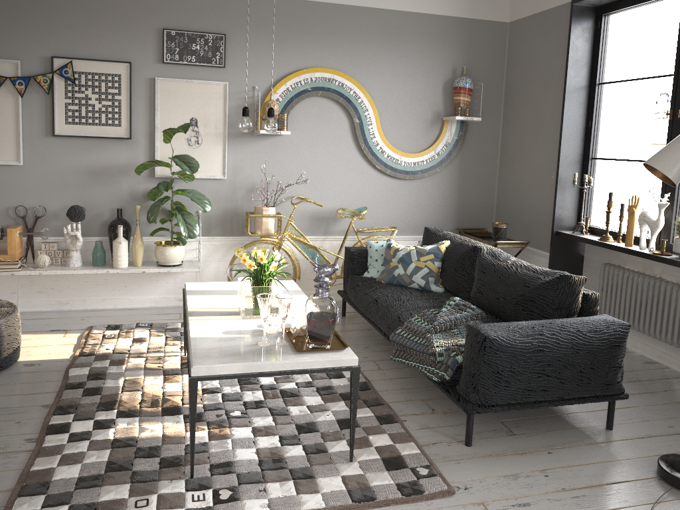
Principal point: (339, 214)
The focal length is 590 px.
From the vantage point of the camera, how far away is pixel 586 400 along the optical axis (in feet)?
9.68

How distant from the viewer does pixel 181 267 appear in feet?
15.4

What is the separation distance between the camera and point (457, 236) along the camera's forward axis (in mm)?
4422

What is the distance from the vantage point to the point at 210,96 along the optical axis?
4850mm

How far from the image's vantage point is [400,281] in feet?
14.0

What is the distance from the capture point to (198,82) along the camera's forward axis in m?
4.81

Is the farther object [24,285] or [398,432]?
[24,285]

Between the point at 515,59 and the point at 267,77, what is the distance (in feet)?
7.49

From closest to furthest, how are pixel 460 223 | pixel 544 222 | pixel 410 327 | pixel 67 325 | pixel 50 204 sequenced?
1. pixel 410 327
2. pixel 67 325
3. pixel 50 204
4. pixel 544 222
5. pixel 460 223

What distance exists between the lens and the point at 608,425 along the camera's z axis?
3.08 meters

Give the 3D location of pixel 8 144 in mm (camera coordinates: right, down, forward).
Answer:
(-2531, -538, 4492)

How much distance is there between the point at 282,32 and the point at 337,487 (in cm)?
371

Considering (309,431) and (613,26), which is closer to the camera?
(309,431)

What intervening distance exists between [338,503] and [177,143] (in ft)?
10.9

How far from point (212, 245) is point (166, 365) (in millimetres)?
1536

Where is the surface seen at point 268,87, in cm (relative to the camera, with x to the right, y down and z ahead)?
(-61, -108, 499)

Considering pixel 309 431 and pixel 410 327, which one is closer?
pixel 309 431

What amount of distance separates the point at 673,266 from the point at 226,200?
3.44 m

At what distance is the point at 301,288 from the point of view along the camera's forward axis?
17.4 ft

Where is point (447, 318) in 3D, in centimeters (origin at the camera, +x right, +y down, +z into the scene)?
(60, 58, 327)

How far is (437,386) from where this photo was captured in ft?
10.1

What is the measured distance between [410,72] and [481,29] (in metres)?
0.81

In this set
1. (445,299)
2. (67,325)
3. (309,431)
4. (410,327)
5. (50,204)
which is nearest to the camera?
(309,431)
